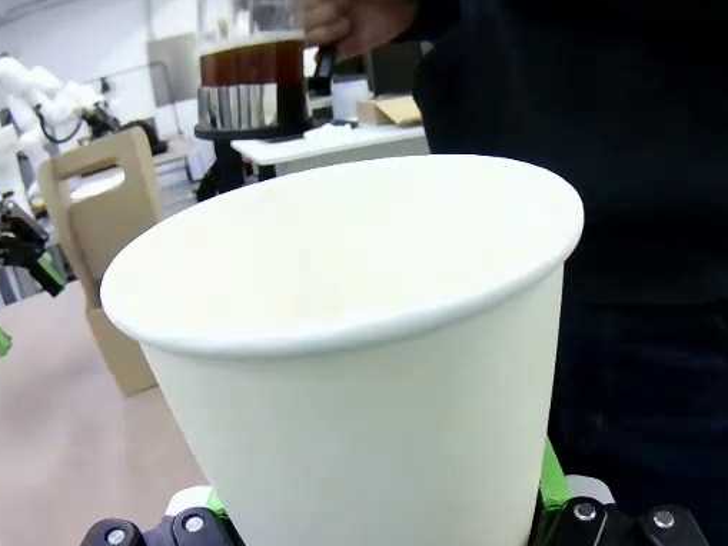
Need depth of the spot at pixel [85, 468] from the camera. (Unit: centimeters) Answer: 35.6
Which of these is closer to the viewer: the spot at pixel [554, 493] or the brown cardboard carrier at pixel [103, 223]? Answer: spot at pixel [554, 493]
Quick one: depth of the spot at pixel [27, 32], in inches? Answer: 182.6
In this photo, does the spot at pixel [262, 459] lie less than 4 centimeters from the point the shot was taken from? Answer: no
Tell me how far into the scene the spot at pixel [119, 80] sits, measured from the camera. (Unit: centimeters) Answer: 530.3
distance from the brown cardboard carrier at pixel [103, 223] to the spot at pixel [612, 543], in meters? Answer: 0.507
